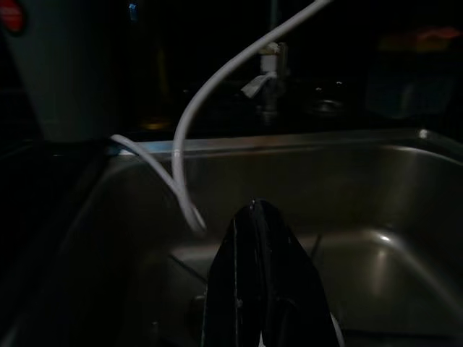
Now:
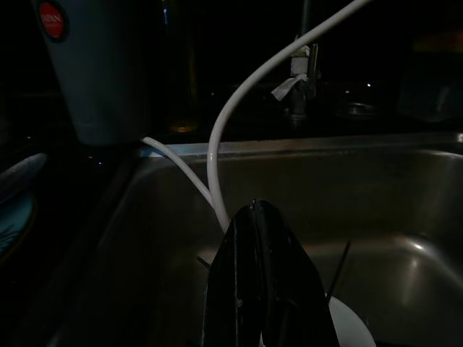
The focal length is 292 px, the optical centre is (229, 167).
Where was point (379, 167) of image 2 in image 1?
[347, 162]
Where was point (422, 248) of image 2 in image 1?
[388, 239]
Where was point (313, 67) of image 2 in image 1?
[282, 65]
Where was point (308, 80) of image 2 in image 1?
[277, 77]
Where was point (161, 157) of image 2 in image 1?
[132, 154]
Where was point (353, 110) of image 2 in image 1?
[322, 107]
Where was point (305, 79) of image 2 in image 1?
[275, 76]
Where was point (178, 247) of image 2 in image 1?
[151, 245]
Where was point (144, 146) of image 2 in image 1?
[113, 143]
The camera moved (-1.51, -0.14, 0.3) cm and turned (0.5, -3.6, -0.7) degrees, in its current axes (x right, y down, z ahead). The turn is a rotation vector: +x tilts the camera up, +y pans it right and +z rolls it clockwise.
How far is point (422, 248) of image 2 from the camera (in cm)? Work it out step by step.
In image 1: (388, 239)
Lens distortion: small
Without the rotation = (388, 239) rotated by (-0.5, 3.6, 0.7) degrees = (412, 247)
Disparity in x = 412 − 422 = -10 px
Pixels from centre = 412 − 229 = 183 px
Depth = (focal length × move right − pixels from centre × move ahead) ÷ disparity = (292 × (-1.51) − 183 × 0.3) ÷ (-10) = (-440.92 − 54.9) ÷ (-10) = -495.82 ÷ (-10) = 49.6 cm
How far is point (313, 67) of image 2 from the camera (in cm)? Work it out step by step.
In image 1: (282, 65)
Lens distortion: small
Without the rotation = (282, 65) rotated by (-0.5, 3.6, 0.7) degrees = (302, 67)
Disparity in x = 302 − 313 = -11 px
Pixels from centre = 302 − 229 = 73 px
Depth = (focal length × move right − pixels from centre × move ahead) ÷ disparity = (292 × (-1.51) − 73 × 0.3) ÷ (-11) = (-440.92 − 21.9) ÷ (-11) = -462.82 ÷ (-11) = 42.1 cm
